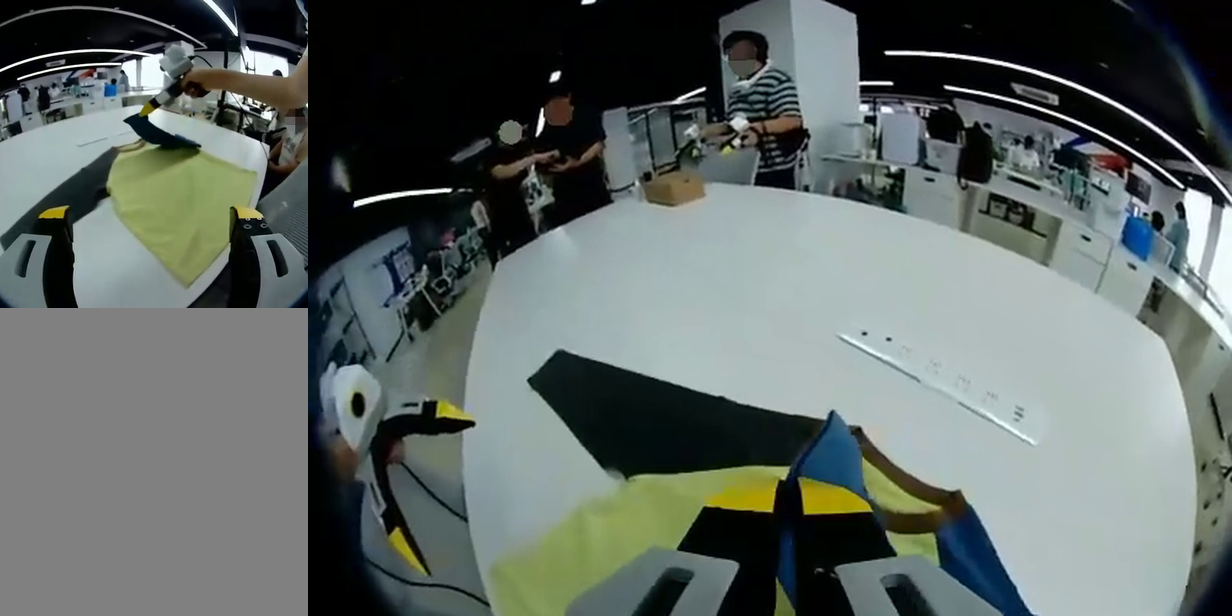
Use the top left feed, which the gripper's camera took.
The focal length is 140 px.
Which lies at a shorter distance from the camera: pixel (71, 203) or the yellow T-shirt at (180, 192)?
Pixel (71, 203).
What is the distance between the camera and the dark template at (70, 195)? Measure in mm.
258mm.
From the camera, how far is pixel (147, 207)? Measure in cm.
26.3cm.
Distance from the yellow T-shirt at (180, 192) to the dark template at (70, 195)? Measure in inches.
9.9in.
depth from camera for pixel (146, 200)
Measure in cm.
27.3cm.
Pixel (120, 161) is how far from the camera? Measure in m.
0.386m.
